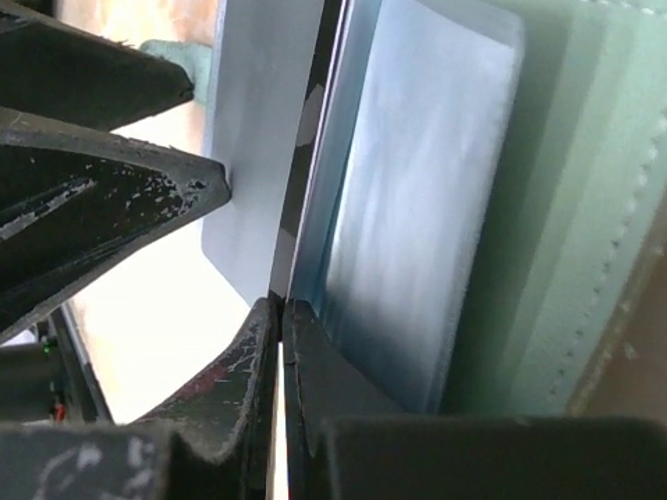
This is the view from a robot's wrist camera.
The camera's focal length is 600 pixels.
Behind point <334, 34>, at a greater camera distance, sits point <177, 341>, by 0.137 metres.
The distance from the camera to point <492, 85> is 0.091 metres.
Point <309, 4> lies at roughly 0.128 metres from the camera.
